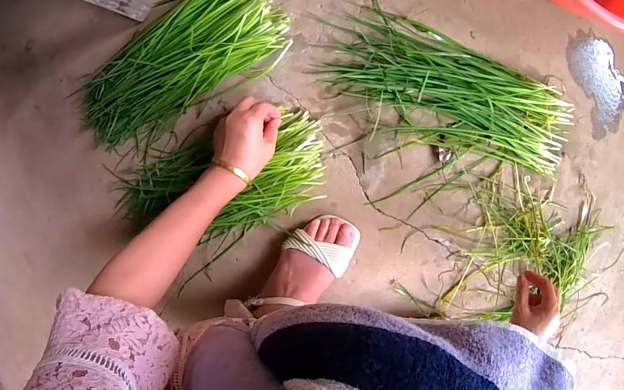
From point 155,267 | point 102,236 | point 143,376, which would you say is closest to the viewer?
point 143,376

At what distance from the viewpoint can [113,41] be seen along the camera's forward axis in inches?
19.44

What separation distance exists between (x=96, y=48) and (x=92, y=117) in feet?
0.427

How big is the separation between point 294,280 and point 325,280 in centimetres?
4.3

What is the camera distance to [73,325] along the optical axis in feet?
0.683

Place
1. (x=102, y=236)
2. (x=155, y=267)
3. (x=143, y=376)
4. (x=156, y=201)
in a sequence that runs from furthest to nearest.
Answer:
(x=102, y=236), (x=156, y=201), (x=155, y=267), (x=143, y=376)

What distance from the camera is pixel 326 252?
1.565ft

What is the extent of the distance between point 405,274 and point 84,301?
42.8cm

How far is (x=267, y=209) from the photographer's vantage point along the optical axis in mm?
507

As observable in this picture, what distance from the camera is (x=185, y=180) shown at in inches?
19.41

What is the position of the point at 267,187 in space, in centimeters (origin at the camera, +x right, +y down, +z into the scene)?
(-5.8, -1.0, 46.3)

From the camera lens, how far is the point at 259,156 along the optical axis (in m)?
0.419

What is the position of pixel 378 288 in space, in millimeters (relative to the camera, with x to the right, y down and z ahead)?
(104, 141, 525)

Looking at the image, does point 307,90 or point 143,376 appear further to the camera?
point 307,90

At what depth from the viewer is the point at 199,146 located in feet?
1.628

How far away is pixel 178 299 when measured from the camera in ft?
1.921

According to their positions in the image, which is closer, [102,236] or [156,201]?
[156,201]

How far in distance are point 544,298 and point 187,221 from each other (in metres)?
0.442

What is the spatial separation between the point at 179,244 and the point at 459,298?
418 mm

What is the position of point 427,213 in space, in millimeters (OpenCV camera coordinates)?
(165, 24, 485)

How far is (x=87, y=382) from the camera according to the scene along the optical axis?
15.5cm

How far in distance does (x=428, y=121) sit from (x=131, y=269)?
0.403m

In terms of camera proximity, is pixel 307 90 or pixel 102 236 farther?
pixel 102 236
